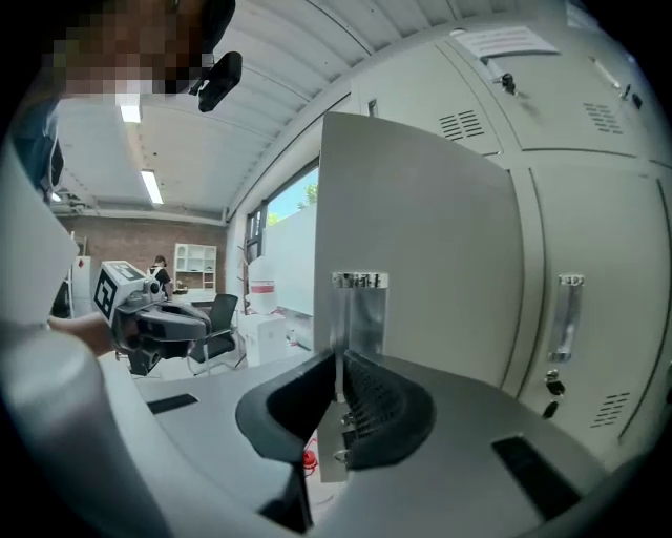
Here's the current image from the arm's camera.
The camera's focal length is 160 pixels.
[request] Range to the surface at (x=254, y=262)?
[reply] Around 1.31 meters
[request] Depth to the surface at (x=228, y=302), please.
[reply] Around 1.70 meters
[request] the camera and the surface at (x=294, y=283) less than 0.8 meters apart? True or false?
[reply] False
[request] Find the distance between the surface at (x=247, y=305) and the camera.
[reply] Around 1.99 meters
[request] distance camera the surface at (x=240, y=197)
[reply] Around 2.82 meters
